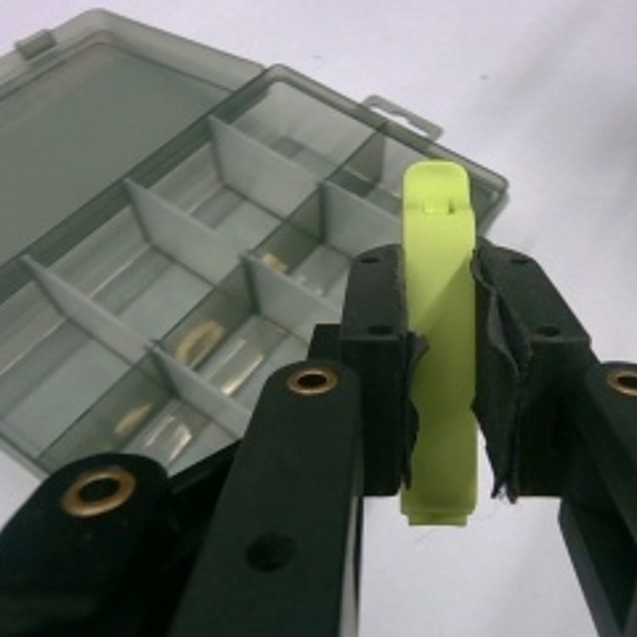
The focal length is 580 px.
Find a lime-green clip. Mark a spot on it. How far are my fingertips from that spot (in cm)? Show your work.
Where the fingertips would meet: pixel (452, 329), depth: about 11.2 cm
Lime-green clip: pixel (436, 502), depth: about 9.5 cm
Forward = object depth - fingertip depth = 9.5 - 11.2 = -1.7 cm
Right of the fingertips: about -0.4 cm
Down from the fingertips: about 2.8 cm
Straight-line distance = sqrt(forward^2 + right^2 + down^2) = sqrt((-1.7)^2 + (-0.4)^2 + 2.8^2) = 3.3 cm
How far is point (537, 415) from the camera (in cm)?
8.0
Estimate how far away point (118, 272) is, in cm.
25.5
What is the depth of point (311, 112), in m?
0.280
